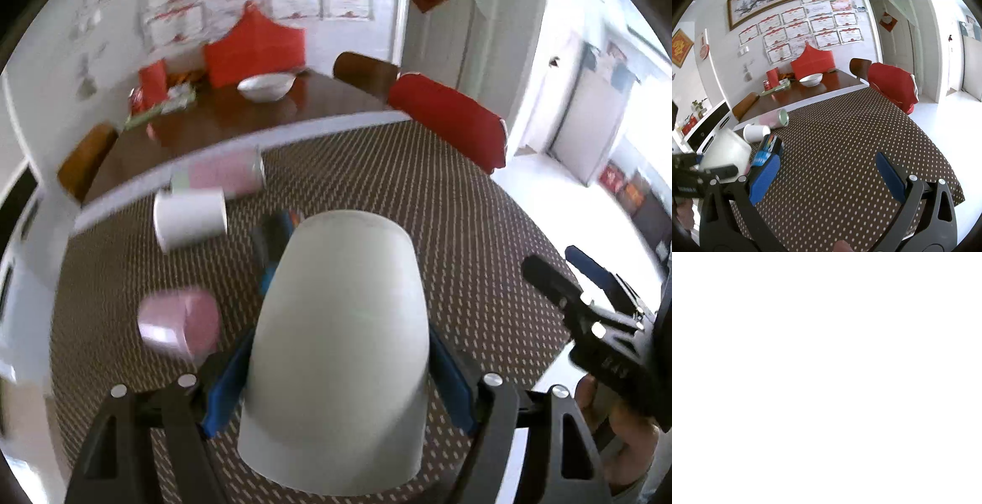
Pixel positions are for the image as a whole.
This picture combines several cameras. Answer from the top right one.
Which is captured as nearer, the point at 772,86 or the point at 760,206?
the point at 760,206

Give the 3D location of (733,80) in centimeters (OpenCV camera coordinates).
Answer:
(-123.9, -51.1, 113.5)

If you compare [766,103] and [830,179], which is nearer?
[830,179]

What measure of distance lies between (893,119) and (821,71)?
95.4 centimetres

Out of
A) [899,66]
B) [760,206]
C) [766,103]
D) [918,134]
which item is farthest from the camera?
[899,66]

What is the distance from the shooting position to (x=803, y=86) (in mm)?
887

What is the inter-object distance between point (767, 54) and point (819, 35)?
2.076 feet

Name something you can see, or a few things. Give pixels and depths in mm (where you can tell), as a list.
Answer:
- red-covered chair [893, 87]: 532 mm
- white bowl [811, 79]
- tablecloth [836, 136]: 331 mm
- wooden table [808, 91]: 737 mm
- dark can [771, 145]: 271 mm

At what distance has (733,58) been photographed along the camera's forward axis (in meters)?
0.990

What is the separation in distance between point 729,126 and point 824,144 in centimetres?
160.2

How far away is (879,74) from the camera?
0.644 m

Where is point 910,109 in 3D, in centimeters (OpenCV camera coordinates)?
(36.0, -4.4, 42.4)

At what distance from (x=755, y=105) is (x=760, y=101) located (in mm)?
72

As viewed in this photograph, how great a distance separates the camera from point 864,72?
87.0 centimetres

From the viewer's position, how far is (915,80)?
5.341 ft

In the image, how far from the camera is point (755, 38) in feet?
3.117

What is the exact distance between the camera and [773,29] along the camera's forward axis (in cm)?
94.8

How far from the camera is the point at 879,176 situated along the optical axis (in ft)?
0.661
